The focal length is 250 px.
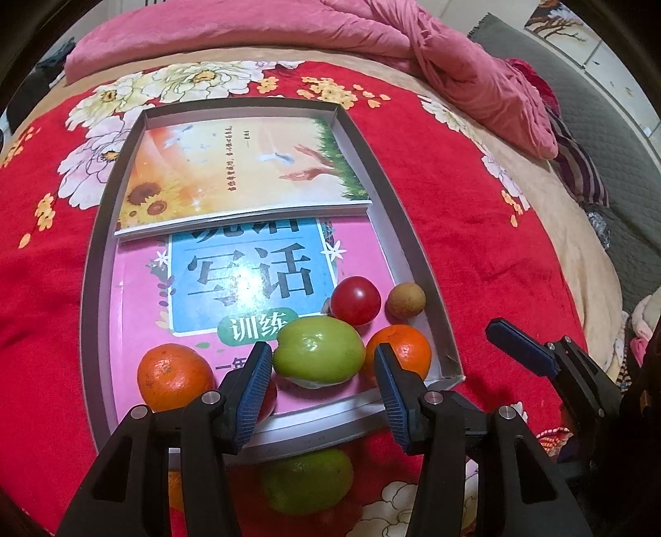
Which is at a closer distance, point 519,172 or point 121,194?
point 121,194

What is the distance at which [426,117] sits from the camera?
1.035 feet

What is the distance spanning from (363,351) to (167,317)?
0.12 m

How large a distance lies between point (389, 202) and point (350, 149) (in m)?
0.08

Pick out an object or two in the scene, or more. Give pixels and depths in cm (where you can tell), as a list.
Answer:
- sunflower-cover book (231, 165): 18.7 cm
- pink book (248, 281): 16.1 cm
- small brown fruit (406, 300): 16.3 cm
- shallow grey tray (96, 264)
- red tomato (355, 299): 14.9 cm

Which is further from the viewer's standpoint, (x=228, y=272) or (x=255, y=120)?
(x=255, y=120)

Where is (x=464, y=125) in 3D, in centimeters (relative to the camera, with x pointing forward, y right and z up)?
(37.0, 27.0, 30.6)

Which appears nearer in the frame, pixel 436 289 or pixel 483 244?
pixel 436 289

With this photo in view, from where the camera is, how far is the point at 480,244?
0.24 metres

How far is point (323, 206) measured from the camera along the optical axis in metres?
0.19

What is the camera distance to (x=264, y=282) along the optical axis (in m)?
0.16

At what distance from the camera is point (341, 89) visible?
0.29m

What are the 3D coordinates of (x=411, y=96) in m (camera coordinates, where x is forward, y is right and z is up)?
(0.343, 0.152, 0.331)

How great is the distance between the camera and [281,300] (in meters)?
0.16

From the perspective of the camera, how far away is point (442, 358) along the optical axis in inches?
6.17

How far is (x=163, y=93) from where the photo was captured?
214 mm

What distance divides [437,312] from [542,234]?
1.005 feet

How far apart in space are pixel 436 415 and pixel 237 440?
6.2cm
